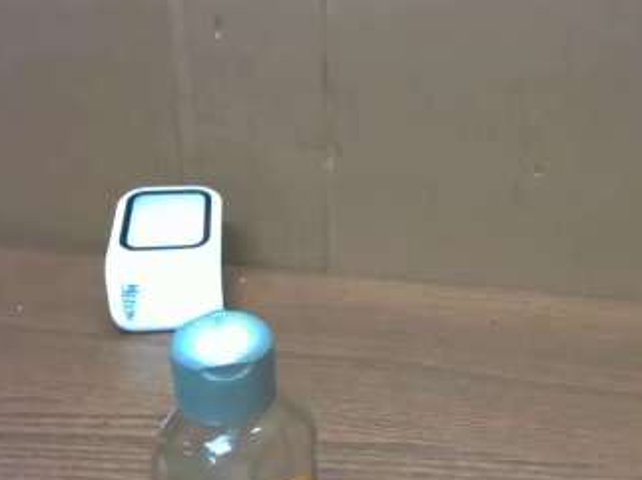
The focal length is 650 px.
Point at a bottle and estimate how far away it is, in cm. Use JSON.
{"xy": [232, 477], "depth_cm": 19.8}
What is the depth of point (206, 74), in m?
0.593
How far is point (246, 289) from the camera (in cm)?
61.4
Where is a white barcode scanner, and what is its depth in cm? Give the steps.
Pixel: (164, 238)
Edge pixels: (105, 260), (219, 257)
Span in the image = √((219 - 105)² + (260 - 257)²) = 114 px
Actual span ≈ 8.8 cm
Distance from the camera = focal length · actual span / span in the image = 650 · 8.8 / 114 = 50.2 cm
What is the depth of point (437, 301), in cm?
59.9
